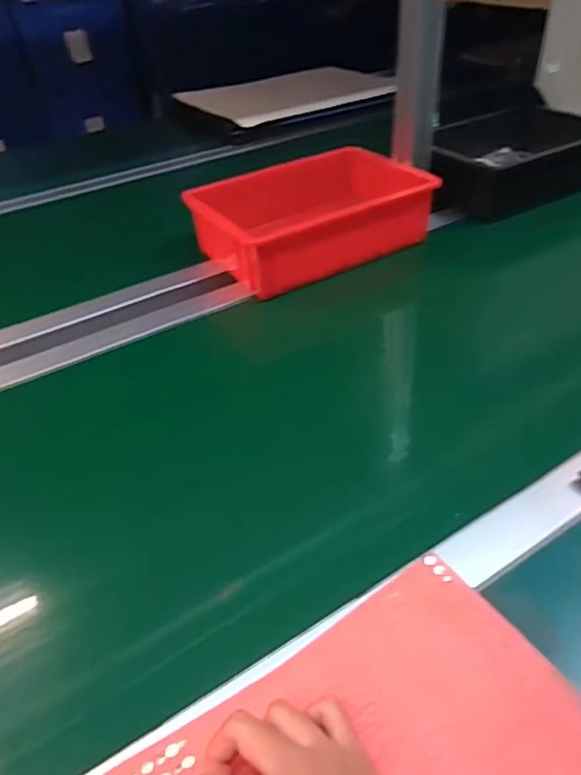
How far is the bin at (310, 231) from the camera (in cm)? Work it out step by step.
Edge pixels: (200, 249), (440, 182)
Actual size ≈ 34.9 cm
Size in the image = √((440 - 200)² + (249 - 182)²) = 249 px
Focal length ≈ 570 px
Distance from the camera = focal length × actual size / size in the image = 570 × 34.9 / 249 = 79.9 cm
